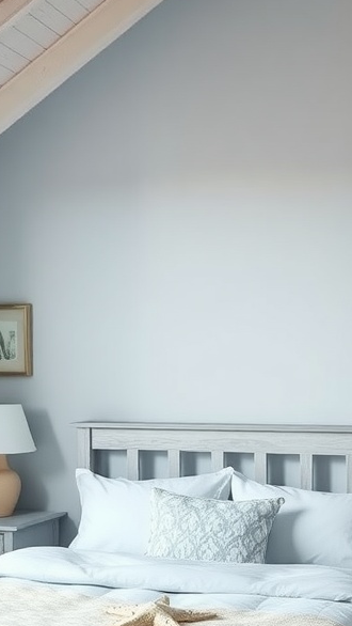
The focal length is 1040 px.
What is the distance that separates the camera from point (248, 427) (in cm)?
440

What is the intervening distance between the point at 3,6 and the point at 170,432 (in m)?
1.86

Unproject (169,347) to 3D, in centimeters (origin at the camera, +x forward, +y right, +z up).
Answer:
(469, -3, -16)

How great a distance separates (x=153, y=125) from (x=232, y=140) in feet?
1.27

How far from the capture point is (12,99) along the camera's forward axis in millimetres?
4441

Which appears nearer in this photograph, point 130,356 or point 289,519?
point 289,519

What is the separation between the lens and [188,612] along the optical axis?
10.2 ft

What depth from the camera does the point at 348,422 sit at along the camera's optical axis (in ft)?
14.3

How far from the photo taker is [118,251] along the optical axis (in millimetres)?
4800

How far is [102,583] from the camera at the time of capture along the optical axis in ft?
11.7

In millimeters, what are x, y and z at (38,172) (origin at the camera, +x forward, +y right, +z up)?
(4957, -641, 655)

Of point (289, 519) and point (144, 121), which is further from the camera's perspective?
point (144, 121)

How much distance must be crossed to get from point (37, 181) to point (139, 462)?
1.41 meters

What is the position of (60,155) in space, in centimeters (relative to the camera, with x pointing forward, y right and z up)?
(492, -54, 73)

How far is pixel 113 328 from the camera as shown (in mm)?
4798

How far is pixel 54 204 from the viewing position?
194 inches

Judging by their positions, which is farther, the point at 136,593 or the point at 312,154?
the point at 312,154

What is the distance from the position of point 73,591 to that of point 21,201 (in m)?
2.13

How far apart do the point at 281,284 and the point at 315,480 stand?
854 millimetres

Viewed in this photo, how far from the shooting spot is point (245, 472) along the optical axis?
14.7ft

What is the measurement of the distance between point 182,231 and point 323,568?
1.73 metres
